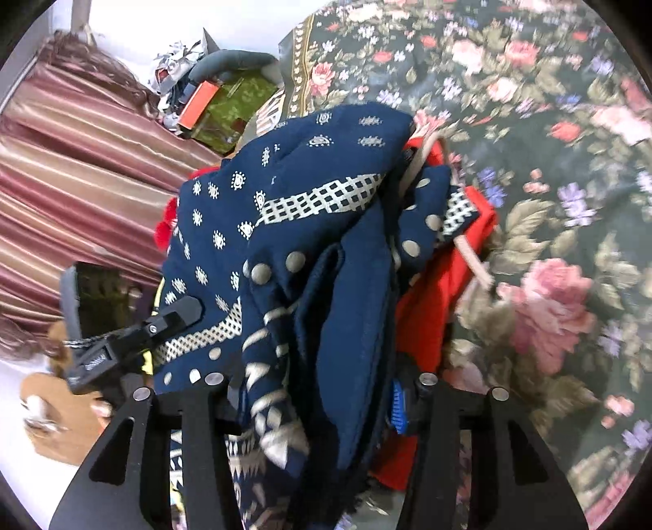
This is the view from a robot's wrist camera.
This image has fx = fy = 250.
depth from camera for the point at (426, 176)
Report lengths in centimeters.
The point at (426, 176) sits about 10.6 cm away.
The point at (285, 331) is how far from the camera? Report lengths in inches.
Close to 3.3 in.
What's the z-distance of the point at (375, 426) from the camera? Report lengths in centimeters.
Looks like 7.0 cm.
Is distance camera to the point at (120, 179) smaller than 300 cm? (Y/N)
Y
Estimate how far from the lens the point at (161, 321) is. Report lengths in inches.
Somewhere near 5.7 in.
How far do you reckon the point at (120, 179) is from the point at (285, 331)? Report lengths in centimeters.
It's about 181.7 cm.
